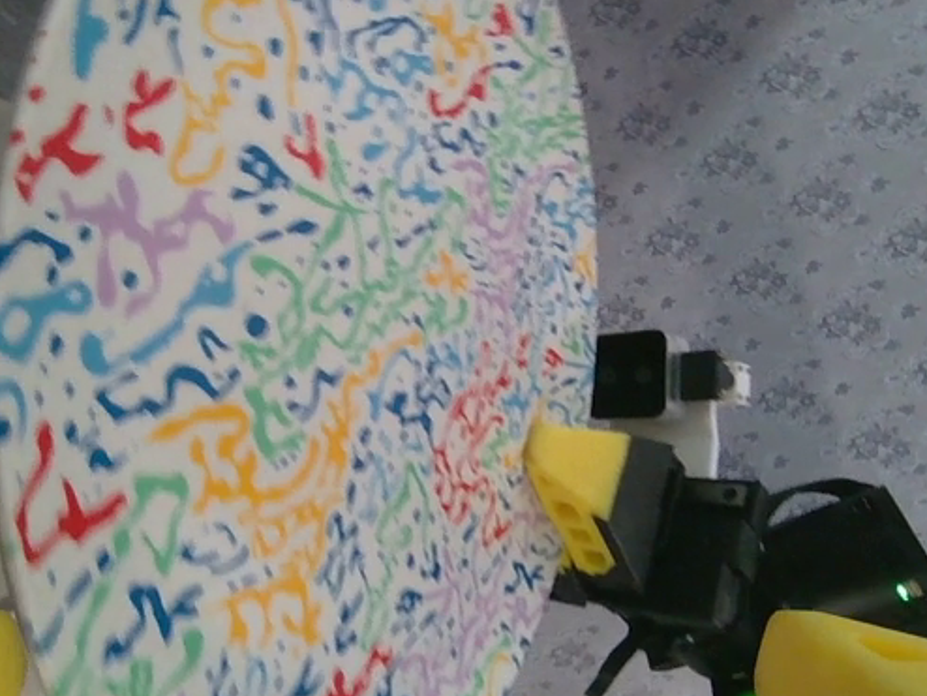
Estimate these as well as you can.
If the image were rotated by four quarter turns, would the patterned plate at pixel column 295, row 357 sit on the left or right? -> left
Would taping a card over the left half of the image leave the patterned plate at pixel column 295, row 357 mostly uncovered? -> no
